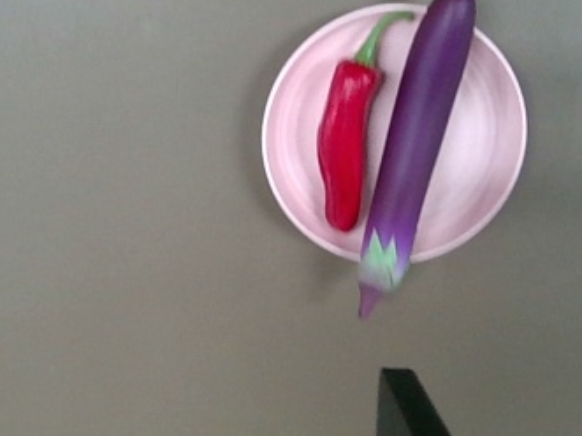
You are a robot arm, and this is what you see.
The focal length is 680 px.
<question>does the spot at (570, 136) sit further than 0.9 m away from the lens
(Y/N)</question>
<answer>N</answer>
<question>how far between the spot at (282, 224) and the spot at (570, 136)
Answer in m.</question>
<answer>0.236 m</answer>
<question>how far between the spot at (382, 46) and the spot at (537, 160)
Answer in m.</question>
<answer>0.156 m</answer>
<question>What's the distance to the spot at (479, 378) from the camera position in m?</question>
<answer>0.614 m</answer>
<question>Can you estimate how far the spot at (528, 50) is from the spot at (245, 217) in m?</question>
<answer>0.255 m</answer>
